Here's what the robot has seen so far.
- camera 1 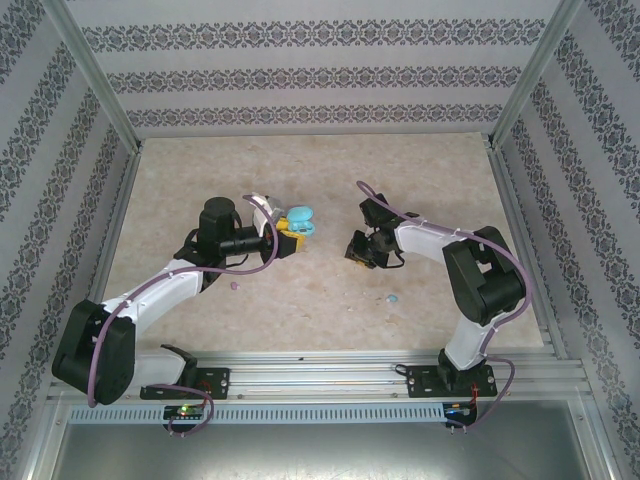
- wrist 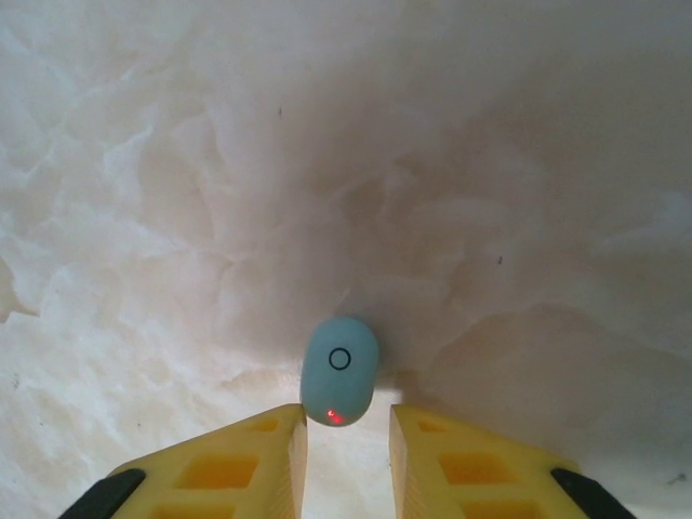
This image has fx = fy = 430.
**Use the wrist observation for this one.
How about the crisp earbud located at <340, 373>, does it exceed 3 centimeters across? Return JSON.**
{"result": false}

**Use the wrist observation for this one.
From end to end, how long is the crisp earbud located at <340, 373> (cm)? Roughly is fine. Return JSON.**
{"result_cm": 2}

